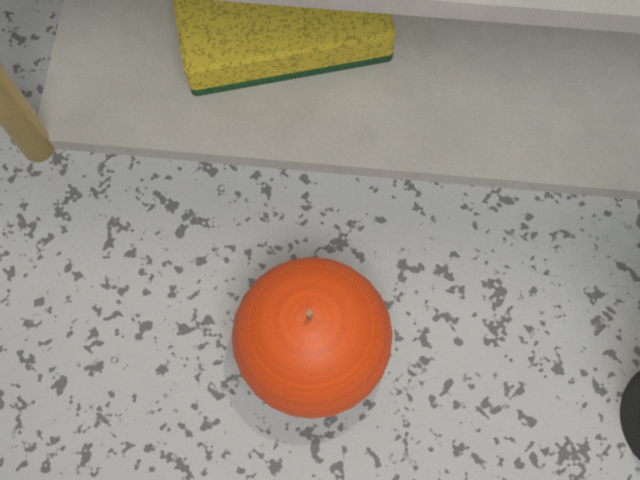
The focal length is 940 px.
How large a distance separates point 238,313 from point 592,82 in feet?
0.758

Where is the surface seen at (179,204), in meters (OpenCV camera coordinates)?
(-0.075, -0.019, 0.500)

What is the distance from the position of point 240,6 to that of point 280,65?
3.7cm

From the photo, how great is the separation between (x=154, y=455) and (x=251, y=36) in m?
0.217

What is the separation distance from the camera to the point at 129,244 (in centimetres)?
49.3

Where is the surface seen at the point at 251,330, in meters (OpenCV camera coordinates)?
(-0.030, 0.040, 0.415)

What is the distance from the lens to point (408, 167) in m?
0.492

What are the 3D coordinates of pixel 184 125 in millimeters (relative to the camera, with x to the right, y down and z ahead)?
(-72, -61, 503)

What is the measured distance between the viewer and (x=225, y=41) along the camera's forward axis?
0.487m

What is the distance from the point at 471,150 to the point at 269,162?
106mm

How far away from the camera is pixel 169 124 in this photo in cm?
50.3

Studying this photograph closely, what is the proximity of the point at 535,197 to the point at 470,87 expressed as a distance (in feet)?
0.225

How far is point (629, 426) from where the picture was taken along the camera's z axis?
1.457 feet

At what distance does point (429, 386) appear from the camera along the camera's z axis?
0.465 metres

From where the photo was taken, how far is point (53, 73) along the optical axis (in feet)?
1.689

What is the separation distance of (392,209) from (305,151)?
5.5cm

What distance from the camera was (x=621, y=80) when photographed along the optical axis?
505 millimetres

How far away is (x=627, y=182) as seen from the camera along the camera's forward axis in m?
0.486
